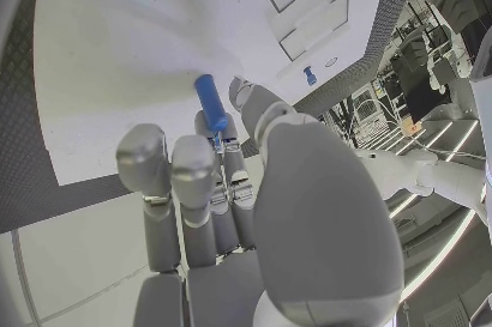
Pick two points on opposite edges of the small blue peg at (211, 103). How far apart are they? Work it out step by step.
Real size ≈ 4.5 cm
Opposite edges: (202, 76), (220, 130)
Size in pixels = sqrt((220 - 202)^2 + (130 - 76)^2) = 57 px
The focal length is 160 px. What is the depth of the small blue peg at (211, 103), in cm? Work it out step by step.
Depth = focal length * real size / size in pixels = 160 * 4.5 / 57 = 12.6 cm
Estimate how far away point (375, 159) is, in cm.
40.3
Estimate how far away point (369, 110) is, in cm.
253.5
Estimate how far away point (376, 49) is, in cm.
29.7
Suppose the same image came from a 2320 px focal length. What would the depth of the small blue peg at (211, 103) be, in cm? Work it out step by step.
Depth = focal length * real size / size in pixels = 2320 * 4.5 / 57 = 183.2 cm
